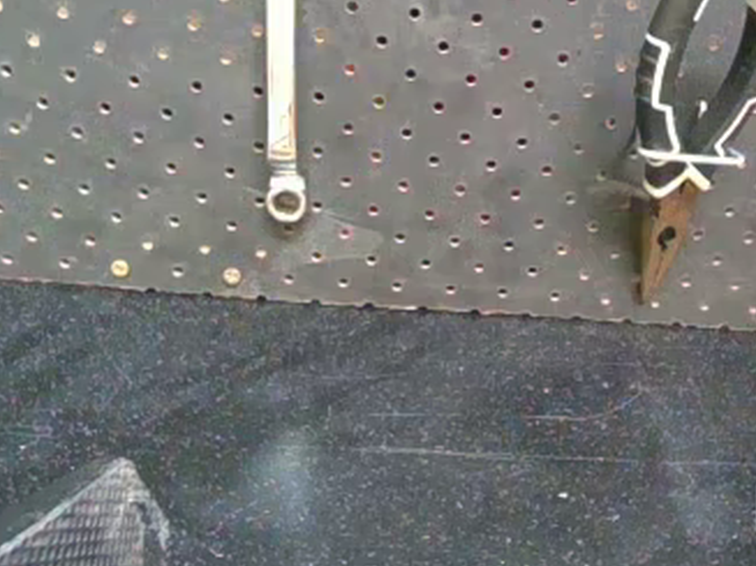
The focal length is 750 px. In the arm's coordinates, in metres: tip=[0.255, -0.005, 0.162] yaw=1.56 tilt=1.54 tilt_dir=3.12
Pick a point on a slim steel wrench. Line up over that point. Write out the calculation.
Slim steel wrench: at (283, 15)
Spot straight below the gripper: below the picture
Gap right in the picture ≈ -0.098 m
Gap up in the picture ≈ 0.235 m
Picture right, in the arm's axes = (cos(yaw), sin(yaw)) = (cos(1.56), sin(1.56)) = (0.011, 1.000)
Picture up, in the arm's axes = (-sin(yaw), cos(yaw)) = (-1.000, 0.011)
Move = gap right · picture right + gap up · picture up = -0.098 · (0.011, 1.000) + 0.235 · (-1.000, 0.011) = (-0.236, -0.095) m
New position = tip + move = (0.255, -0.005) + (-0.236, -0.095) = (0.019, -0.100) m
Length of the move = √((-0.236)² + (-0.095)²) = 0.254 m
Lined up before the move (within 0.02 m)? 0.254 ≥ 0.02, so no
